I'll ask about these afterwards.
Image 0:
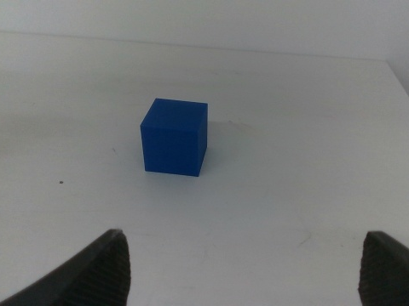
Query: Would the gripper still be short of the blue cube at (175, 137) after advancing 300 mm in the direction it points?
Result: no
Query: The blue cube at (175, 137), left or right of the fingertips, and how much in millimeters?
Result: left: 54 mm
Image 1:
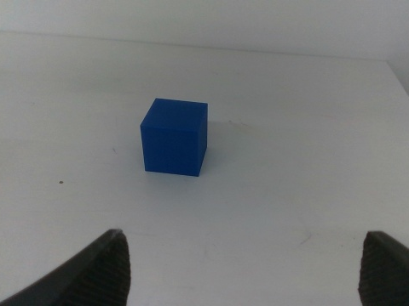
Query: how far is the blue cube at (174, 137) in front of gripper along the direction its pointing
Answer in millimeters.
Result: 224 mm
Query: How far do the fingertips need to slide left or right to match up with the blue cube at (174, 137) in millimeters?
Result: left: 55 mm
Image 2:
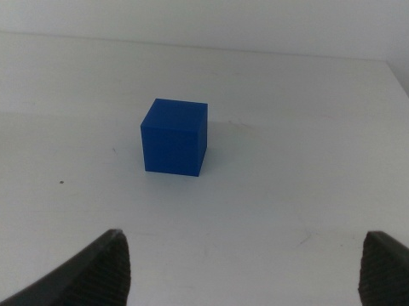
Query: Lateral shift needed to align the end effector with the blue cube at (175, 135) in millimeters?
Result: left: 54 mm
